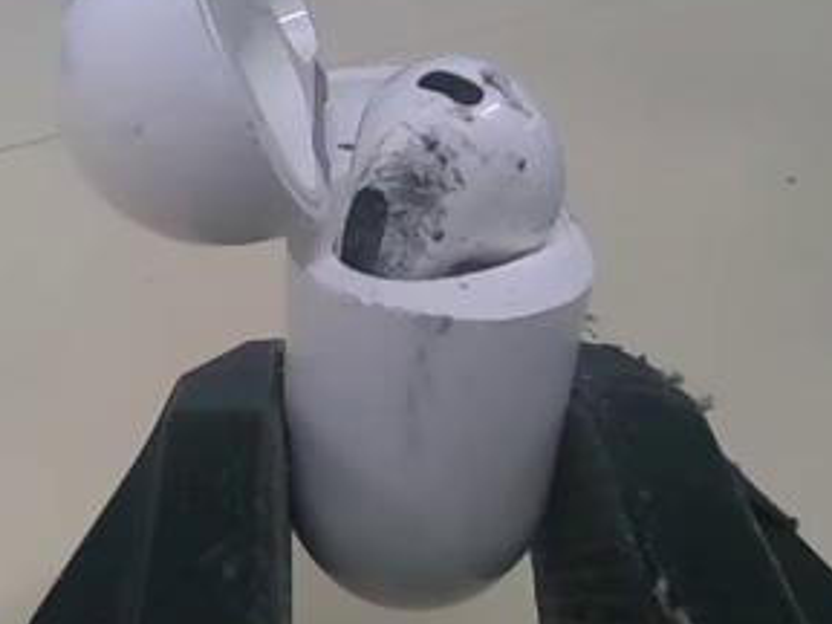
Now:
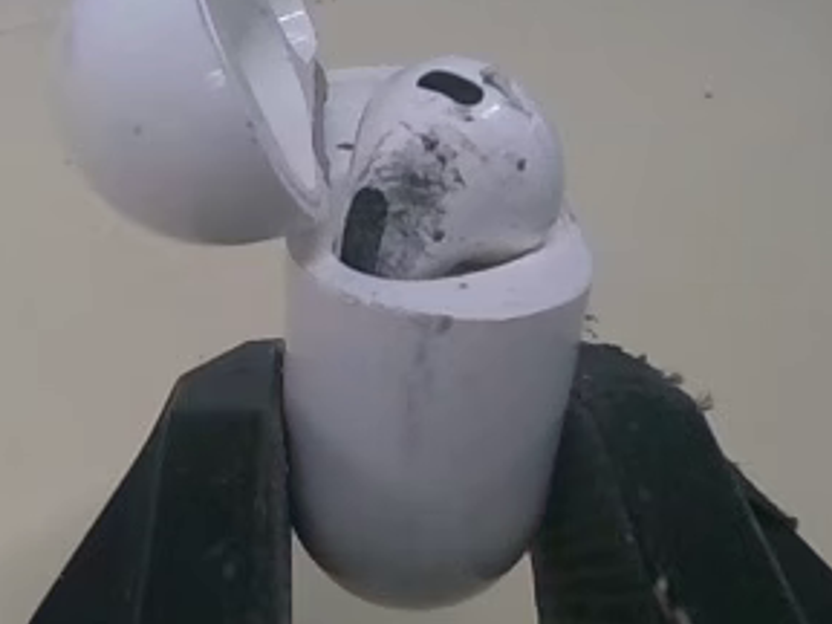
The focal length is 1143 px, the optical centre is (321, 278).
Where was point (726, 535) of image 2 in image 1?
on the gripper
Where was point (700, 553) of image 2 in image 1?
on the gripper
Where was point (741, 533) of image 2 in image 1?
on the gripper
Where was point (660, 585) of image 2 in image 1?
on the gripper
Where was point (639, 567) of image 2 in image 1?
on the gripper
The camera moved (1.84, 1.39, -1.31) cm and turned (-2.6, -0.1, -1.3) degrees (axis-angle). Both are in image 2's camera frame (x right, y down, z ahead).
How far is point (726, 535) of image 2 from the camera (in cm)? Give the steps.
In image 1: it moves with the camera, so can't triangulate
Estimated depth ~ 6.6 cm
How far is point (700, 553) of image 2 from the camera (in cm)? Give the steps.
In image 1: it moves with the camera, so can't triangulate
Estimated depth ~ 6.5 cm
